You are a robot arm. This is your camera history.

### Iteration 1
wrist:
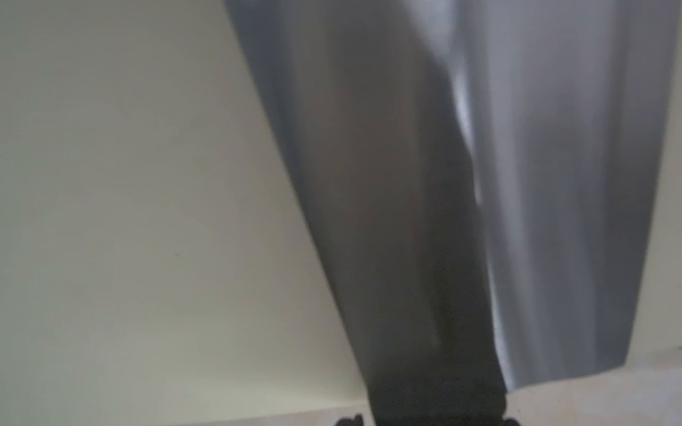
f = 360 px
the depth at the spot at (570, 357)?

7.7 centimeters.

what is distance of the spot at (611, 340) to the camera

7.3 centimeters.

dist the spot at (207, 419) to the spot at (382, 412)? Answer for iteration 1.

6.3 centimeters.


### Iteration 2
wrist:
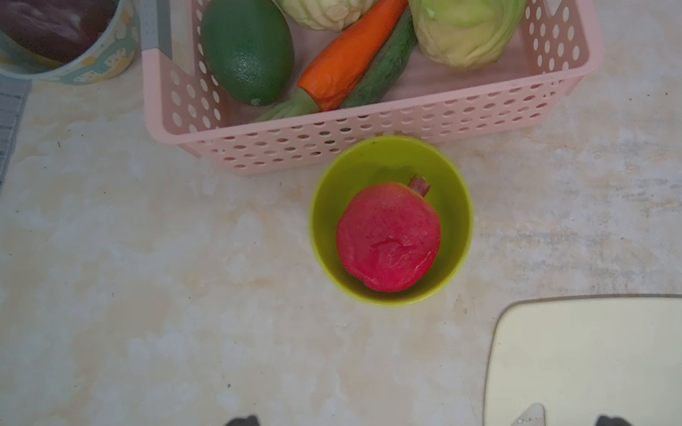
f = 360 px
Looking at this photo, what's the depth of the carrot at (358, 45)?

29.3 centimeters.


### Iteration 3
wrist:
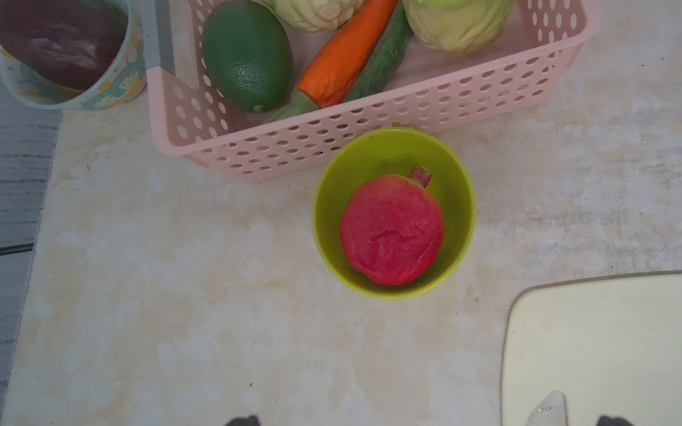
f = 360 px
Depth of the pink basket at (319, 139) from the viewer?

27.0 centimeters.

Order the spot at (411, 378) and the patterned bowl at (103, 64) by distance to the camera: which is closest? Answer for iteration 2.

The spot at (411, 378).

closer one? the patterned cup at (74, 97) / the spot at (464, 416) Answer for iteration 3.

The spot at (464, 416).

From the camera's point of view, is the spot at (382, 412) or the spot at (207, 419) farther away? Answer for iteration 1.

The spot at (207, 419).

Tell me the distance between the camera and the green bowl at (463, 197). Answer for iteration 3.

22.8 centimeters.

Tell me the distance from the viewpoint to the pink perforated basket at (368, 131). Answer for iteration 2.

25.9 centimeters.

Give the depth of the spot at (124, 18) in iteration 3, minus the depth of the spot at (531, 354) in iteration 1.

27.1 centimeters.

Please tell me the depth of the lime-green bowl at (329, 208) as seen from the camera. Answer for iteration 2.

25.8 centimeters.

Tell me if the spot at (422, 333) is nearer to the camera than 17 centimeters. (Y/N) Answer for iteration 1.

Y.

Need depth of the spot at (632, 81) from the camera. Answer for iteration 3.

24.6 centimeters.

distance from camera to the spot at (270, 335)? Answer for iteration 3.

29.3 centimeters.

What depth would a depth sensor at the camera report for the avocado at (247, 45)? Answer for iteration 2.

27.8 centimeters.

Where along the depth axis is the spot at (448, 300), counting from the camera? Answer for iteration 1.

7.5 centimeters.

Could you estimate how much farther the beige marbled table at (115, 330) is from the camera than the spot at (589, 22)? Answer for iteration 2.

10.7 centimeters.

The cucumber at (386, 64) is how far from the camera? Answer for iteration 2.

29.1 centimeters.

